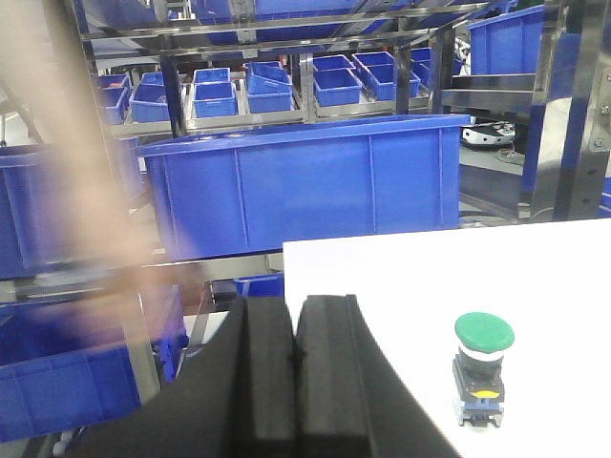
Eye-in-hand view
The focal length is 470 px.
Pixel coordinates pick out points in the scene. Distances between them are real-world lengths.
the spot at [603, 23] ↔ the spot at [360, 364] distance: 74cm
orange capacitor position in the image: orange capacitor not visible
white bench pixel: [535, 277]
